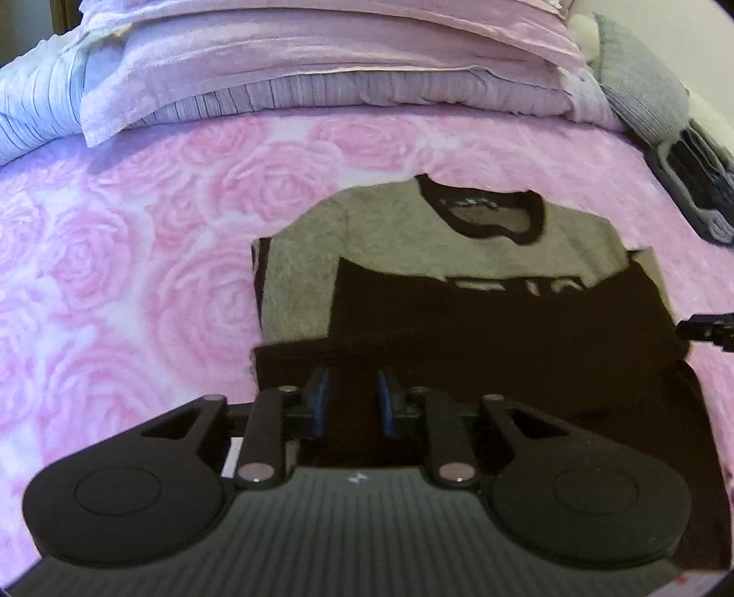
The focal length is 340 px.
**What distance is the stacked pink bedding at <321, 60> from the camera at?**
Roughly 32.7 cm.

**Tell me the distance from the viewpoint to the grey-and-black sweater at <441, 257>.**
About 26.0 cm.

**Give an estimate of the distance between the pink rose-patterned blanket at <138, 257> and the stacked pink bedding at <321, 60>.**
Best guess: 29.0 cm.

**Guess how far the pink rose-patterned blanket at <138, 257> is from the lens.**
Its depth is about 22.8 cm.

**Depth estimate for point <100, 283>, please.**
About 20.9 cm from the camera.

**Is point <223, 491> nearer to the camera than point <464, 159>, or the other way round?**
I'd say point <223, 491>.

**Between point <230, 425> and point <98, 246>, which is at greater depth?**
Point <98, 246>, it's more distant.

